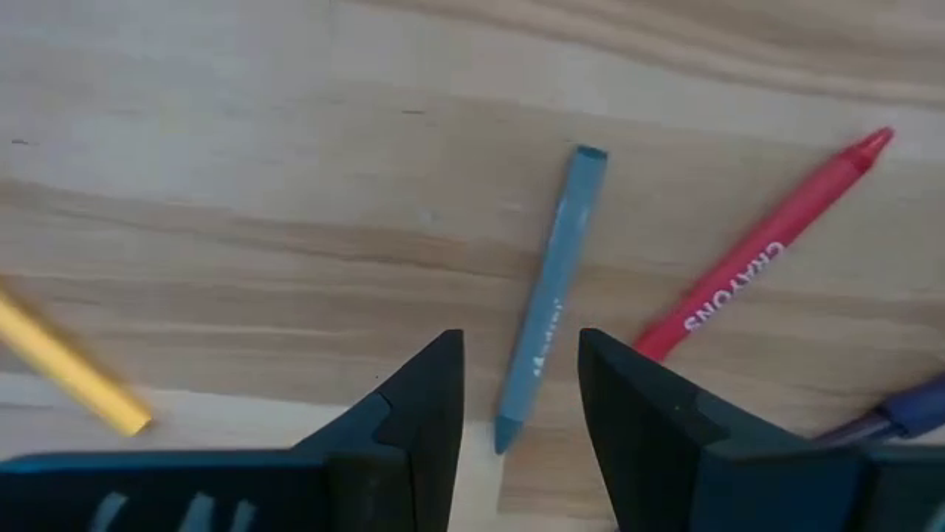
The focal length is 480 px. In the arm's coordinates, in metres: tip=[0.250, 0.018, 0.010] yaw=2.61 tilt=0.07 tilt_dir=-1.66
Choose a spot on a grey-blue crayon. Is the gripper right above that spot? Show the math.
Grey-blue crayon: at (550, 297)
Spot straight below the gripper: (521, 309)
Offset right in the picture ≈ 0.007 m
Offset up in the picture ≈ 0.004 m
Picture right, in the arm's axes = (cos(yaw), sin(yaw)) = (cos(2.61), sin(2.61)) = (-0.862, 0.507)
Picture up, in the arm's axes = (-sin(yaw), cos(yaw)) = (-0.507, -0.862)
Move = offset right · picture right + offset up · picture up = 0.007 · (-0.862, 0.507) + 0.004 · (-0.507, -0.862) = (-0.008, 0.000) m
Target = tip + move = (0.250, 0.018) + (-0.008, 0.000) = (0.242, 0.018) m
Length of the move = √((-0.008)² + 0.000²) = 0.008 m
Lined up (within 0.02 m)? 0.008 < 0.02, so yes
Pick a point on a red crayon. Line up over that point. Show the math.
Red crayon: at (768, 251)
Spot straight below the gripper: (521, 309)
Offset right in the picture ≈ 0.064 m
Offset up in the picture ≈ 0.018 m
Picture right, in the arm's axes = (cos(yaw), sin(yaw)) = (cos(2.61), sin(2.61)) = (-0.862, 0.507)
Picture up, in the arm's axes = (-sin(yaw), cos(yaw)) = (-0.507, -0.862)
Move = offset right · picture right + offset up · picture up = 0.064 · (-0.862, 0.507) + 0.018 · (-0.507, -0.862) = (-0.064, 0.017) m
Target = tip + move = (0.250, 0.018) + (-0.064, 0.017) = (0.186, 0.035) m
Length of the move = √((-0.064)² + 0.017²) = 0.066 m
Lined up before moving (within 0.02 m)? 0.066 ≥ 0.02, so no
